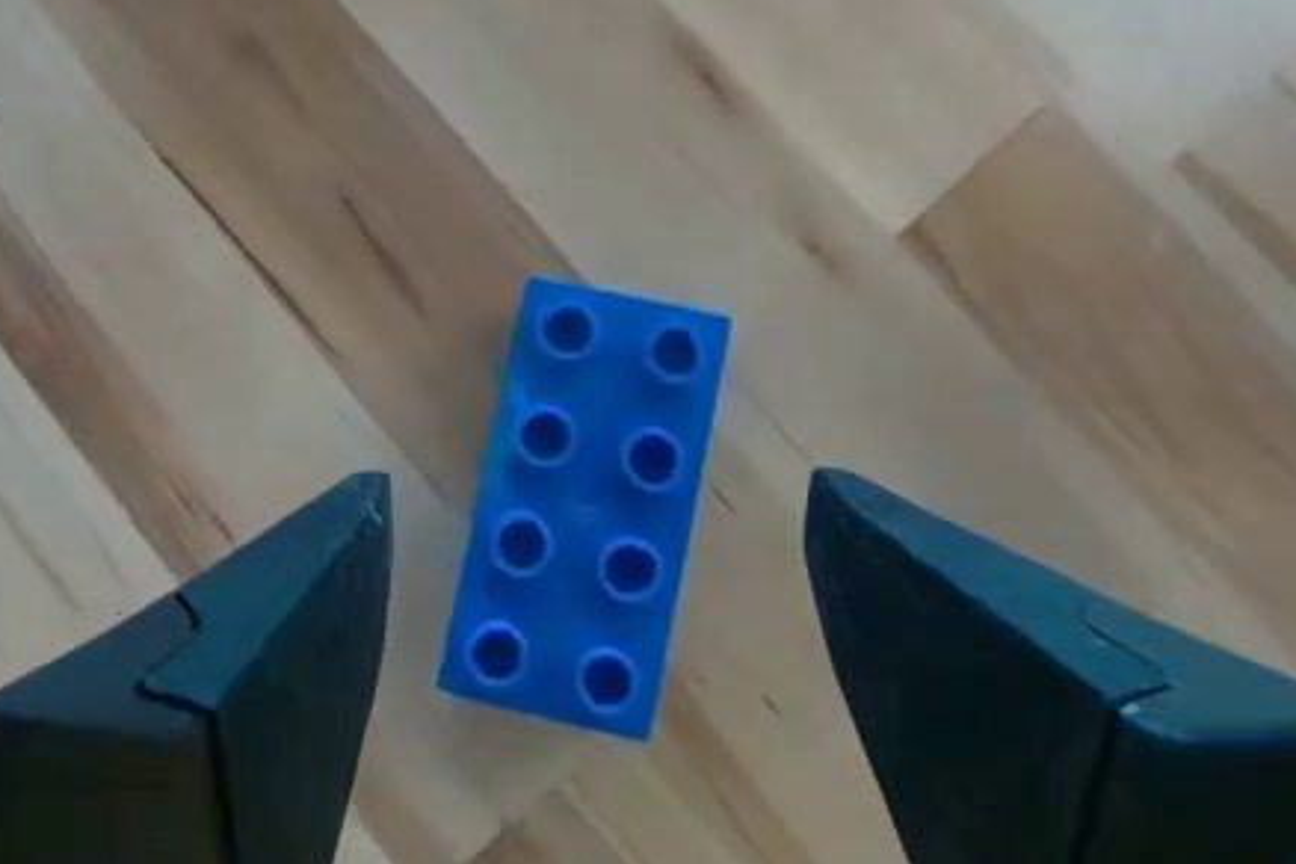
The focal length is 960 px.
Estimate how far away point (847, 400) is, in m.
0.162
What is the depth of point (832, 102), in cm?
17.0
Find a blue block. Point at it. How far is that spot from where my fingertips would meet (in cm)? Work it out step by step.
Where the fingertips would meet: pixel (613, 508), depth: about 10.9 cm
Blue block: pixel (587, 507), depth: about 14.2 cm
Forward = object depth - fingertip depth = 14.2 - 10.9 = 3.3 cm
Right of the fingertips: about -0.1 cm
Down from the fingertips: about 0.5 cm
Distance = sqrt(forward^2 + right^2 + down^2) = sqrt(3.3^2 + (-0.1)^2 + 0.5^2) = 3.3 cm
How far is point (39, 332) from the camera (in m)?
0.174
